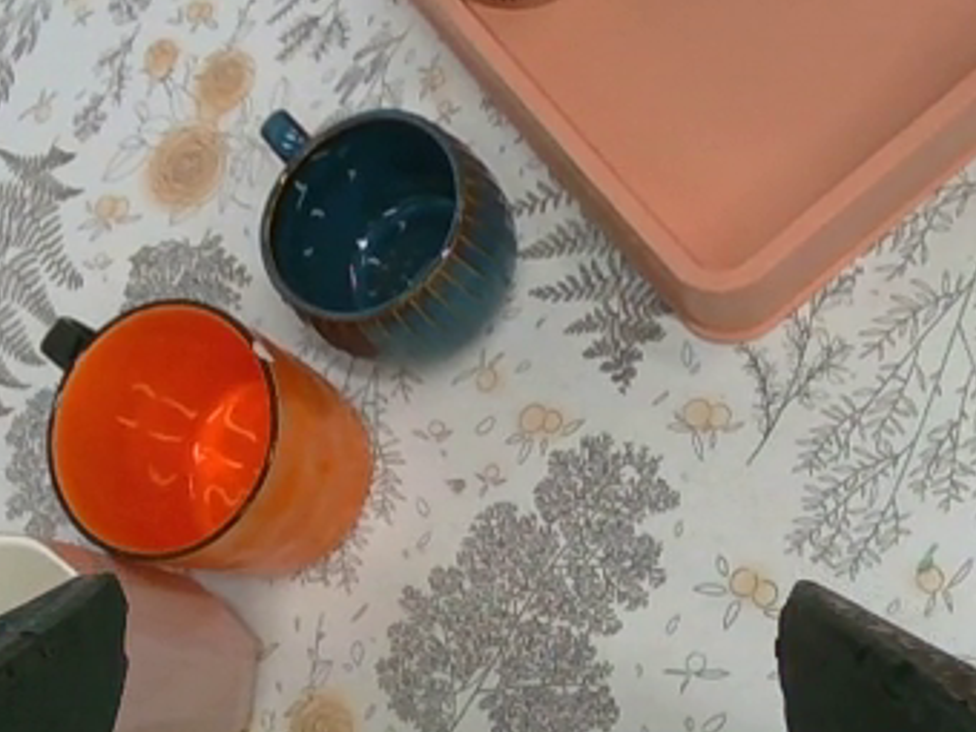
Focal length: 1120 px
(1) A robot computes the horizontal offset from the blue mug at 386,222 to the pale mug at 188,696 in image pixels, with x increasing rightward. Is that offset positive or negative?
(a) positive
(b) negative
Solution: b
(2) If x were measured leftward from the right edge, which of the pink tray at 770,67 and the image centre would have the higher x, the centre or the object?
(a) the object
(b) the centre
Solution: b
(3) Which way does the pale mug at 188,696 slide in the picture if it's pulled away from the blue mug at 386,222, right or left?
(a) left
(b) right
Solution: a
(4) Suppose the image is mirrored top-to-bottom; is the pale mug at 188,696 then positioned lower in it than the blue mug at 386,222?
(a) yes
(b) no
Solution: b
